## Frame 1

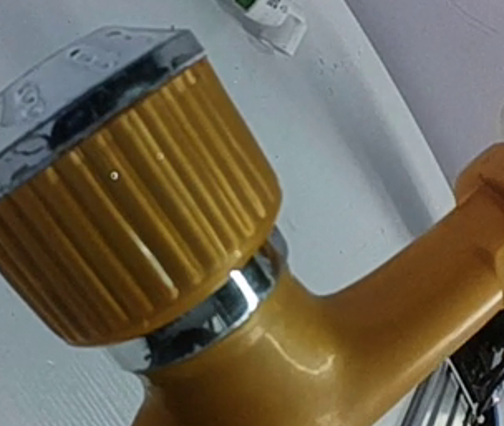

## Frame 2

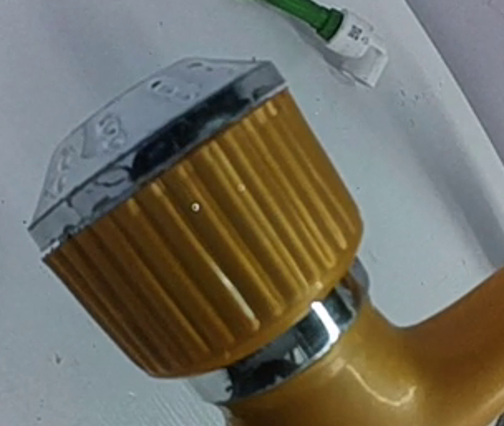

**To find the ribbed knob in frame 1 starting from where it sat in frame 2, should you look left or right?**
left

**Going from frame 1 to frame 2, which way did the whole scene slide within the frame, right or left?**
right

